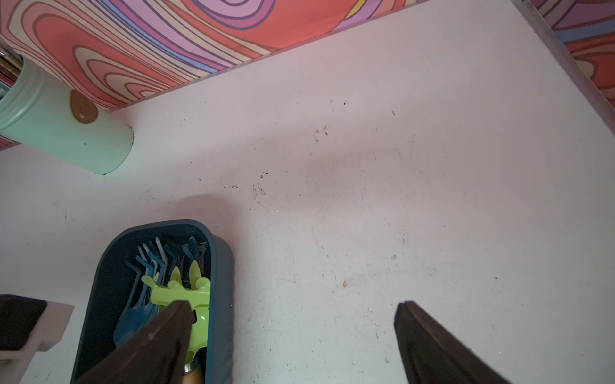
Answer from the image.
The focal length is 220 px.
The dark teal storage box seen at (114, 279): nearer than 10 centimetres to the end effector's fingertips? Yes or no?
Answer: No.
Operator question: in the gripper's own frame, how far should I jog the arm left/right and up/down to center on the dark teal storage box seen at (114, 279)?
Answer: Left: 24.2 centimetres and down: 13.3 centimetres.
